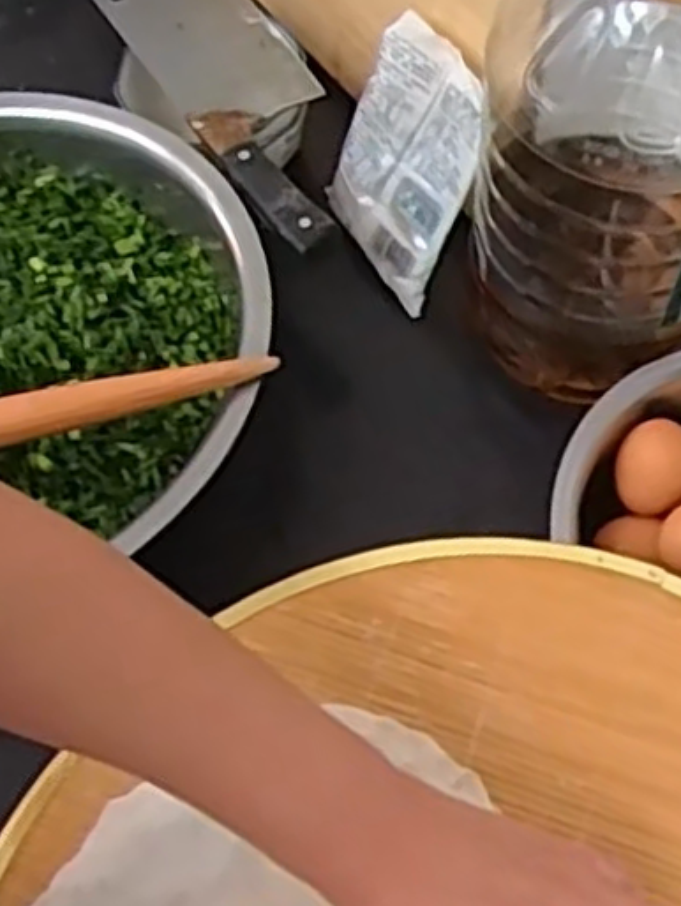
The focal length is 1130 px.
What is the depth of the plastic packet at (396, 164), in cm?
73.3
